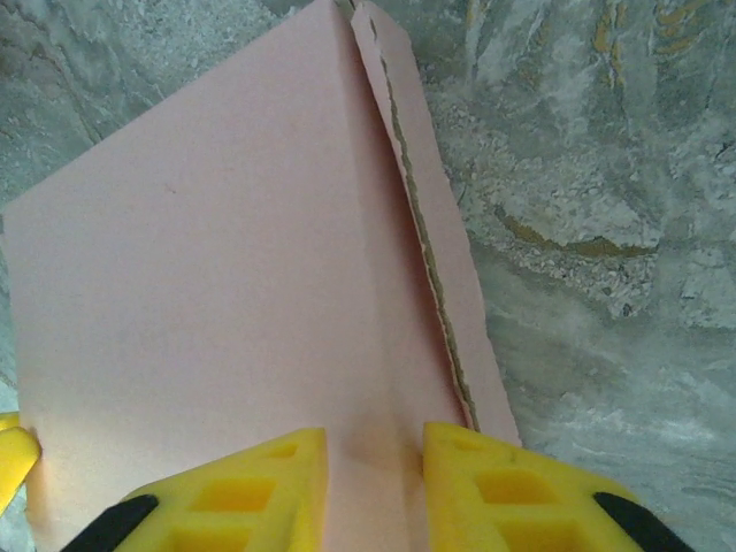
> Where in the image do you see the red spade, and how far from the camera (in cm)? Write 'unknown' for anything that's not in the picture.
unknown
